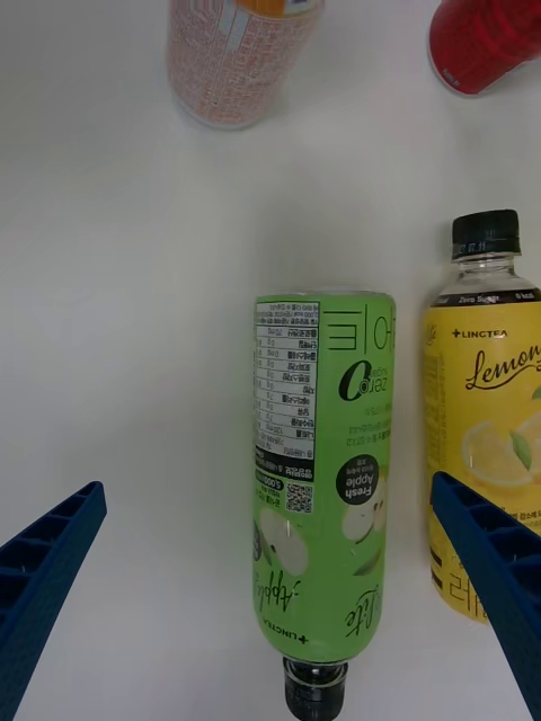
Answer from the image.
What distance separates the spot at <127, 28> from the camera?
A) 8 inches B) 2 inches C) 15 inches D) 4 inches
A) 8 inches

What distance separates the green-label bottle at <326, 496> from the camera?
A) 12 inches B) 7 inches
B) 7 inches

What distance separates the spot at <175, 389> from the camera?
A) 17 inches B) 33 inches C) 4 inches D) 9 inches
D) 9 inches

